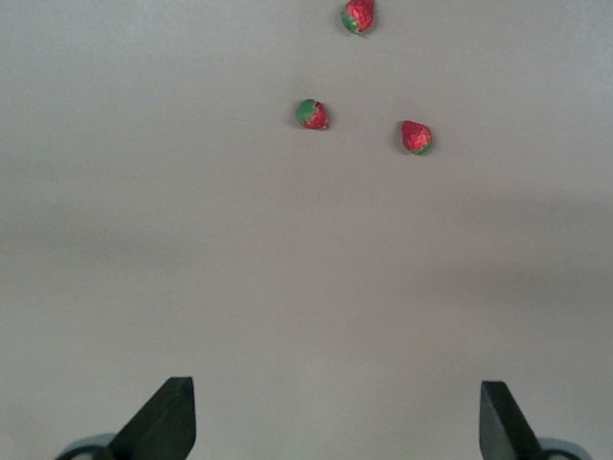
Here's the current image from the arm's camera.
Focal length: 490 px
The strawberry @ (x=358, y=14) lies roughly 41 centimetres from the fingertips.
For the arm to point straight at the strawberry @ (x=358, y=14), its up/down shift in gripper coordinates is 22 centimetres up.
